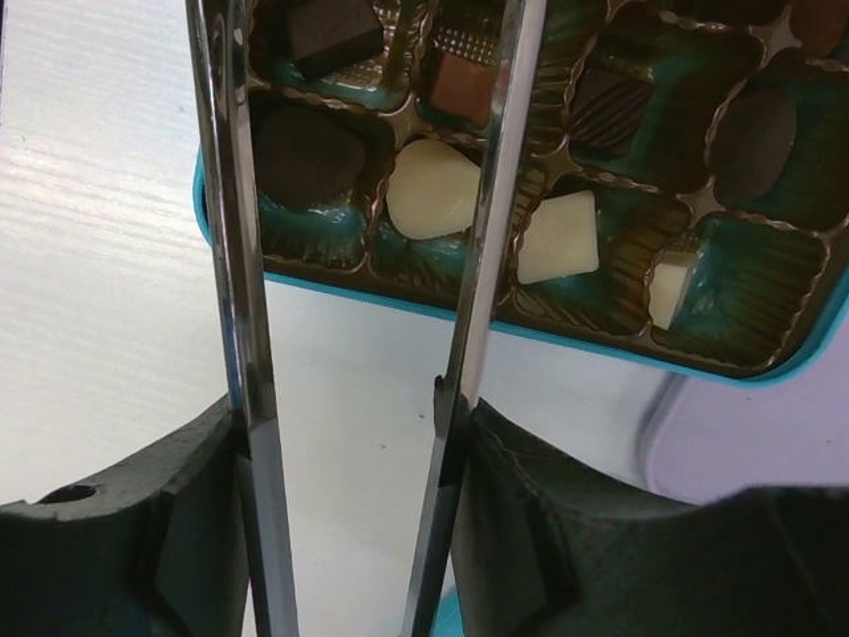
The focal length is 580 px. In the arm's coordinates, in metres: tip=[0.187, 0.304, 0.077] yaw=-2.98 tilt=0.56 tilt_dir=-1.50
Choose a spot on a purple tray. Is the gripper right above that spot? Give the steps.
Purple tray: pixel (817, 430)
Spot straight below the gripper: (341, 306)
Error right in the image ≈ 0.198 m
Error up in the image ≈ -0.056 m
Image right, in the arm's axes = (cos(yaw), sin(yaw)) = (cos(-2.98), sin(-2.98)) = (-0.987, -0.161)
Image up, in the arm's axes = (-sin(yaw), cos(yaw)) = (0.161, -0.987)
Move = error right * image right + error up * image up = 0.198 * (-0.987, -0.161) + (-0.056) * (0.161, -0.987) = (-0.204, 0.023) m
Goal = tip + move = (0.187, 0.304) + (-0.204, 0.023) = (-0.017, 0.327) m
Length of the move = sqrt((-0.204)^2 + 0.023^2) = 0.205 m
Lined up (within 0.02 m)? 0.205 >= 0.02, so no
